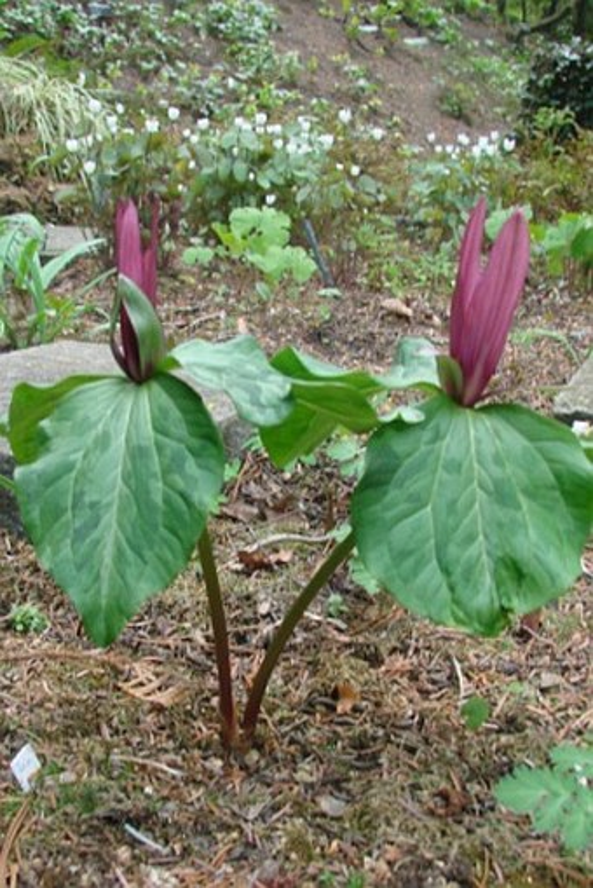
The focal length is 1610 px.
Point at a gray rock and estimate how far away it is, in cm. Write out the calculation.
Pixel: (63, 238)
Edges: (44, 245), (91, 232)
Apparent size = √((91 − 44)² + (245 − 232)²) = 49 px
True size ≈ 5.9 cm
Distance from the camera = focal length × true size ÷ apparent size = 1610 × 5.9 ÷ 49 = 193.9 cm
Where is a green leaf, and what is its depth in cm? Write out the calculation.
Pixel: (119, 491)
Edges: (91, 637), (150, 379)
Apparent size = √((150 − 91)² + (637 − 379)²) = 265 px
True size ≈ 12.0 cm
Distance from the camera = focal length × true size ÷ apparent size = 1610 × 12.0 ÷ 265 = 72.9 cm
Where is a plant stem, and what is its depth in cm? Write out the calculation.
Pixel: (218, 642)
Edges: (204, 527), (231, 747)
Apparent size = √((231 − 204)² + (747 − 527)²) = 222 px
True size ≈ 12.0 cm
Distance from the camera = focal length × true size ÷ apparent size = 1610 × 12.0 ÷ 222 = 87.0 cm
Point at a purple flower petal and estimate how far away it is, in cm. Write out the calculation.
Pixel: (485, 300)
Edges: (466, 405), (513, 213)
Apparent size = √((513 − 466)² + (405 − 213)²) = 198 px
True size ≈ 9.2 cm
Distance from the camera = focal length × true size ÷ apparent size = 1610 × 9.2 ÷ 198 = 74.8 cm
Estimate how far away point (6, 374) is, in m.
1.276
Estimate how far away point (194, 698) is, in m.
0.936
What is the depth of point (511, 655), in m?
1.012
